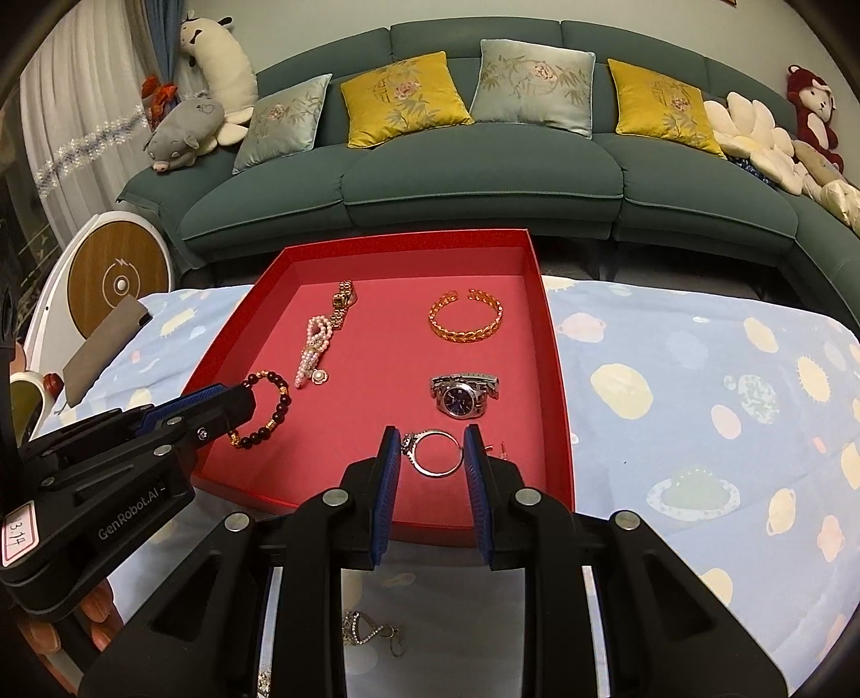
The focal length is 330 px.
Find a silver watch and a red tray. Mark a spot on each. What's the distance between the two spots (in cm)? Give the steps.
Silver watch: pixel (461, 393), depth ≈ 19.7 cm
Red tray: pixel (380, 362), depth ≈ 24.6 cm
Gap across the image ≈ 5.8 cm
Depth gap = 24.6 - 19.7 = 4.9 cm
Total distance = √(gap across the image² + depth gap²) = √(5.8² + 4.9²) = 7.6 cm
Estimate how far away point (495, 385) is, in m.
0.204
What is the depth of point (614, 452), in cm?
16.9
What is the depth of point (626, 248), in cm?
79.6
